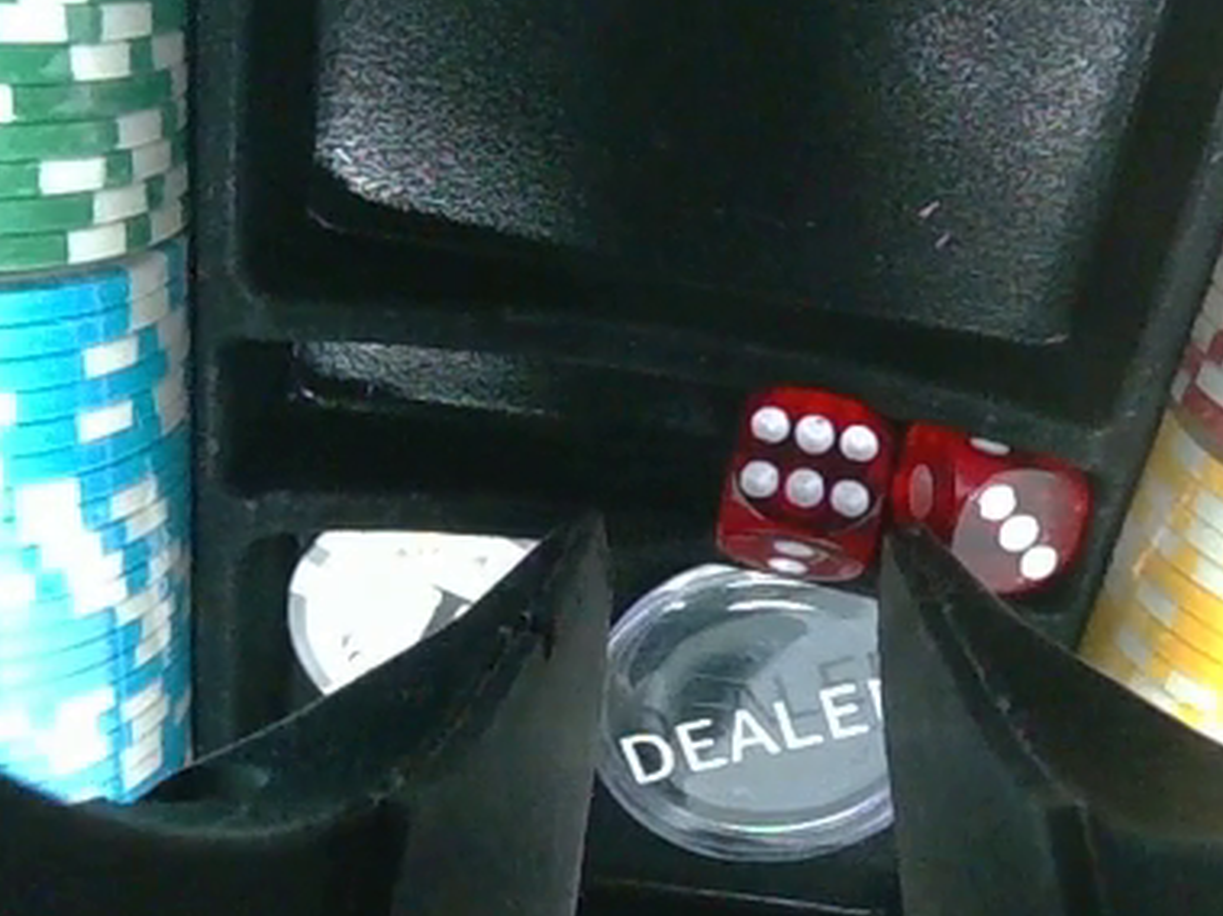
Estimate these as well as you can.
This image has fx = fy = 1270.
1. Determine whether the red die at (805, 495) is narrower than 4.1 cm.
yes
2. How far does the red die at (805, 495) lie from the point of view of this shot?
About 13.9 cm.
